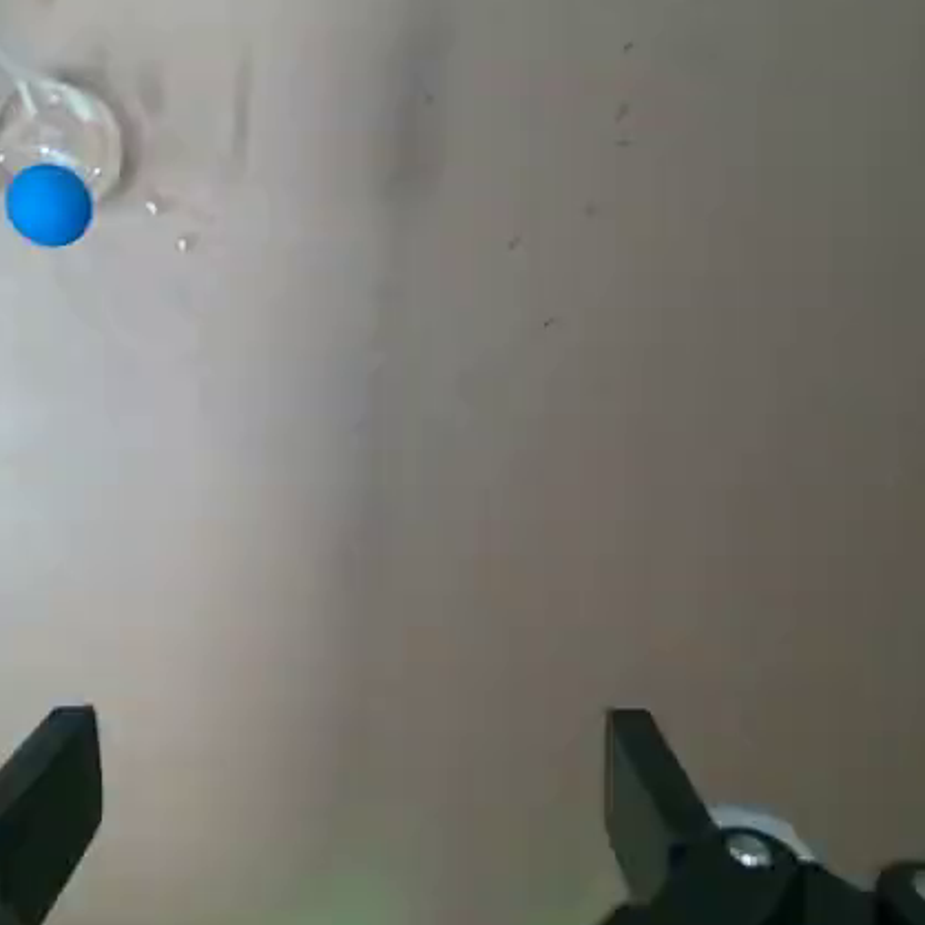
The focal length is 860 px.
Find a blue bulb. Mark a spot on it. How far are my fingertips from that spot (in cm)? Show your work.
Where the fingertips would meet: at (358, 717), depth ≈ 15.6 cm
Blue bulb: at (45, 198), depth ≈ 34.6 cm
Ahead = object depth - fingertip depth = 34.6 - 15.6 = 19.0 cm
Right of the fingertips ≈ -13.8 cm
Down from the fingertips ≈ -14.4 cm
Total distance = √(ahead² + right² + down²) = √(19.0² + (-13.8)² + (-14.4)²) = 27.5 cm
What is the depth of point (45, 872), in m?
0.120
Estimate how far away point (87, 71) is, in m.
0.531
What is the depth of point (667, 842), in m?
0.104
